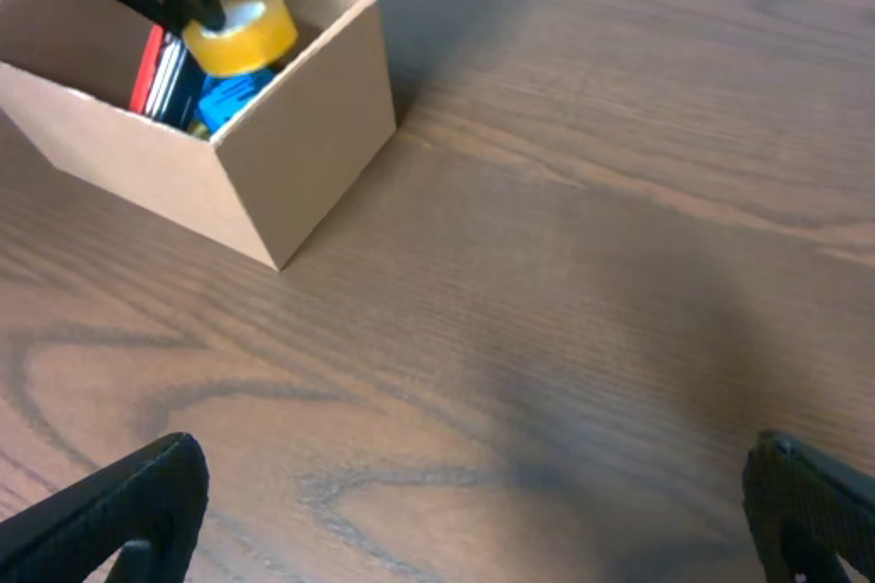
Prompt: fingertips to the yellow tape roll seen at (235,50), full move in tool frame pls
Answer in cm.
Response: left 12.6 cm / up 5.9 cm / forward 23.9 cm

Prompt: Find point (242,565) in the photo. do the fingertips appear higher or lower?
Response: higher

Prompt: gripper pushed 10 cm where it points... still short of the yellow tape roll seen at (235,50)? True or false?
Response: true

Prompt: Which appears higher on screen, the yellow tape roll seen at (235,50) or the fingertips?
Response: the yellow tape roll seen at (235,50)

